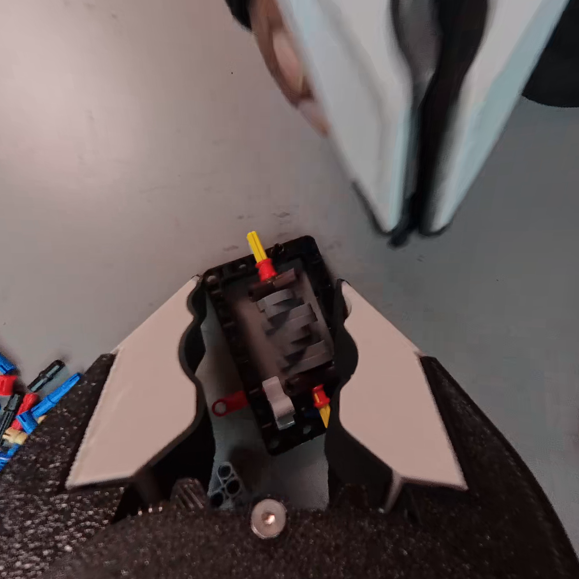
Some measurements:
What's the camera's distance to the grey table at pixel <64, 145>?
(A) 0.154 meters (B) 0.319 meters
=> (A)
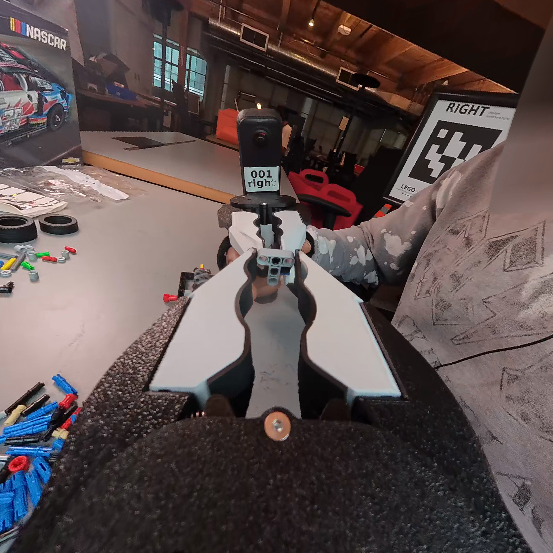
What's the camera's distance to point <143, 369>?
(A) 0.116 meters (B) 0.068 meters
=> (B)
